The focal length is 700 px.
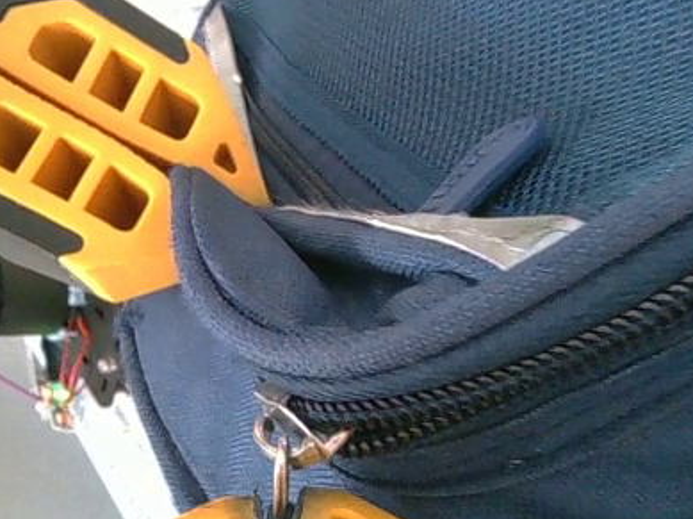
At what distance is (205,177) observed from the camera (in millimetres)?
134

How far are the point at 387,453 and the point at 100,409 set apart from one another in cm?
44.0

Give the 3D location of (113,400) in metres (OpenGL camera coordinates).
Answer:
(-0.163, -0.098, -0.473)

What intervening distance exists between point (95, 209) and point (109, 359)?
361 mm

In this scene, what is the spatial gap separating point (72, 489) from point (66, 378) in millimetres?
88

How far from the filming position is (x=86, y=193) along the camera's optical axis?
131 mm

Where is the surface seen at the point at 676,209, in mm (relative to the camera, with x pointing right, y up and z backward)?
(39, 6, -87)

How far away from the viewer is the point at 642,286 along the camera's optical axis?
0.088 m

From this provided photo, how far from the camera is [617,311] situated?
0.089m

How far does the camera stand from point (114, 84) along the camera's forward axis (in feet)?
0.466

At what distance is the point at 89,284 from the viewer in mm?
140

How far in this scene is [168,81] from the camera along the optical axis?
0.461ft

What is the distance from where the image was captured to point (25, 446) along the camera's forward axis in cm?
58.4

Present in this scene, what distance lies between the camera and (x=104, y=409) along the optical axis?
48.6 cm

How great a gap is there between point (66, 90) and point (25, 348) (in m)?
0.515

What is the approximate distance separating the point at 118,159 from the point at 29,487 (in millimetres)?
543

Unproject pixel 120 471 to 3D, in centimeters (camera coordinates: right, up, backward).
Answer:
(-15.7, -14.7, -47.1)
